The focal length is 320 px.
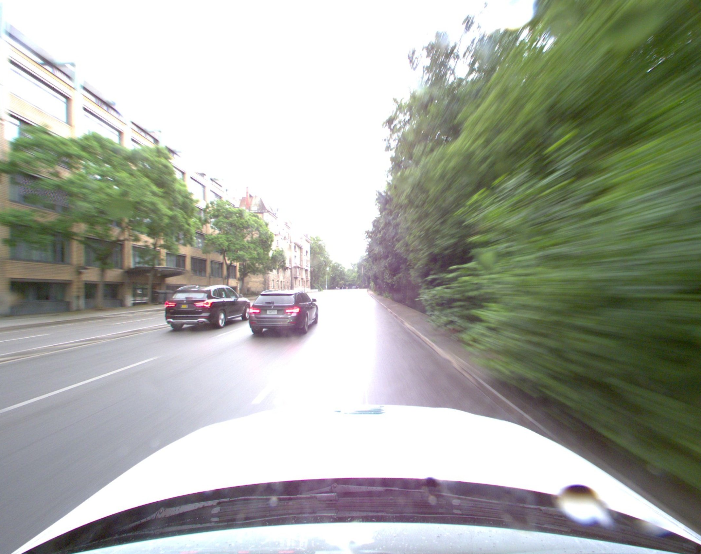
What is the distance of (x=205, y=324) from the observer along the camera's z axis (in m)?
11.0

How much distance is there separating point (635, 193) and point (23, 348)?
44.3 ft

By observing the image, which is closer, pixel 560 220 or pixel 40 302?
pixel 560 220

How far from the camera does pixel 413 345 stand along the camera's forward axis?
8087 millimetres

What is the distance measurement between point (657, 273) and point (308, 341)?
7.40 meters

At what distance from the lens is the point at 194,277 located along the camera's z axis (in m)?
48.1

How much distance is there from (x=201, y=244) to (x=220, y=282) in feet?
27.5

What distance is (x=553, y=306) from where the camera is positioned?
2.77 m

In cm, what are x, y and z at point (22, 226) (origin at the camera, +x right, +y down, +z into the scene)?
(-2087, -316, 2052)

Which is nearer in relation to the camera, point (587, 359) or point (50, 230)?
point (587, 359)

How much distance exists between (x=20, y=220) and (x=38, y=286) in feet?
41.4

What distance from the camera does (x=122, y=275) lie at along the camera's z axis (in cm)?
3408

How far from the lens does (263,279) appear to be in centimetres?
6972

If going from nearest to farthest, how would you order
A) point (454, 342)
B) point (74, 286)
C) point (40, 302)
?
point (454, 342)
point (40, 302)
point (74, 286)

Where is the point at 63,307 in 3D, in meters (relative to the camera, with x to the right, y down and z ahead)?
(-24.74, 2.58, 27.61)

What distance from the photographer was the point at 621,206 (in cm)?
304

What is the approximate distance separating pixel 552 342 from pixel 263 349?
6.61 metres

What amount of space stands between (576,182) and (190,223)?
3502cm

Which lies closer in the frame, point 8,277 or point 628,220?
point 628,220

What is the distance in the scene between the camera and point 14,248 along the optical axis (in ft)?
80.2

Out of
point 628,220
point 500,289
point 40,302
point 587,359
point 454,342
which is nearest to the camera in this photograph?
point 587,359

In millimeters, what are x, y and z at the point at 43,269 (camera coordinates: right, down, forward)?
(-24669, -551, 25869)

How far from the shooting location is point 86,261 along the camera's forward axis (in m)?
30.6
